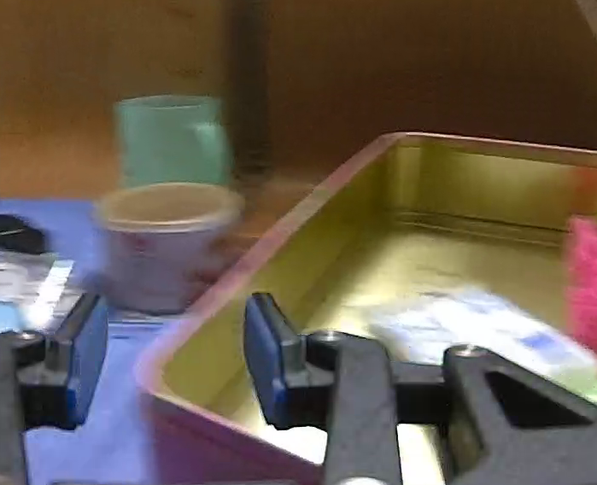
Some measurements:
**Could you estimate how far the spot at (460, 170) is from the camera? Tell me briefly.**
Measured from the camera, the spot at (460, 170) is 43.6 centimetres away.

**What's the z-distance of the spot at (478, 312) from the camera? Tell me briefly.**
The depth of the spot at (478, 312) is 31.6 centimetres.

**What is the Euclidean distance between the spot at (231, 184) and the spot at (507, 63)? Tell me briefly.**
The Euclidean distance from the spot at (231, 184) to the spot at (507, 63) measures 26.4 centimetres.

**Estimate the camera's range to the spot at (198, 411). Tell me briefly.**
From the lens, the spot at (198, 411) is about 17.4 centimetres away.

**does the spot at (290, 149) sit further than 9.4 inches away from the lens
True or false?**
True.

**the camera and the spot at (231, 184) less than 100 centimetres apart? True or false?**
True.

